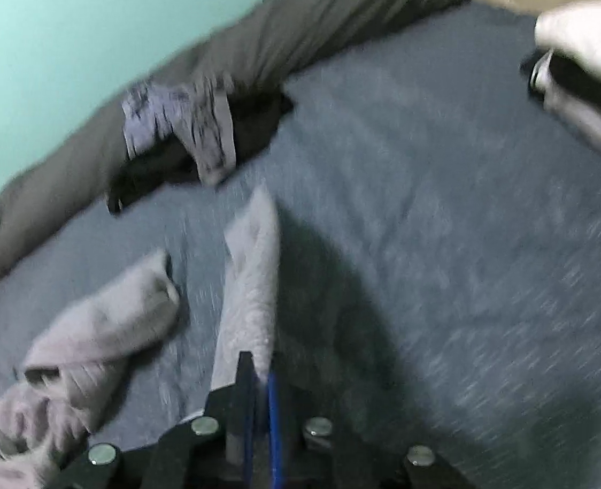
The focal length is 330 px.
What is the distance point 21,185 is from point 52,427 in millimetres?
951

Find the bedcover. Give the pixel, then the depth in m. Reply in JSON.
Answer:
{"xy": [474, 285], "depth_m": 0.237}

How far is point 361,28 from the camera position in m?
0.629

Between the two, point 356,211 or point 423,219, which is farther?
point 356,211

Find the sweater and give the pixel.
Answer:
(254, 275)

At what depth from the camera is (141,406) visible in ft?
0.924

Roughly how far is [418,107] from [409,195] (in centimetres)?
19.2

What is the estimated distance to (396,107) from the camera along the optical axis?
45.7 cm

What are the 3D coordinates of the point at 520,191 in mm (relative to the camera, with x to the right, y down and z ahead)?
(218, -57, 267)

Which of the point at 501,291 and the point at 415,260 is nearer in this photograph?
the point at 501,291

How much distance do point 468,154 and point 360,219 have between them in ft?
0.498

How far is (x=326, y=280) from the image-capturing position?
1.001 feet

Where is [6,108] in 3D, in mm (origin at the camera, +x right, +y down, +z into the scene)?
(-1015, -533, 741)

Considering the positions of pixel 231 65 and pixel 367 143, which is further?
pixel 231 65

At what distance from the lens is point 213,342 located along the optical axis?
0.306m

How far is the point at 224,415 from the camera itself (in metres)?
0.083

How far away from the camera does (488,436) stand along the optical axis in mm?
160

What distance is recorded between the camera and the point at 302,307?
294 millimetres

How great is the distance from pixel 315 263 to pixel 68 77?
1066mm
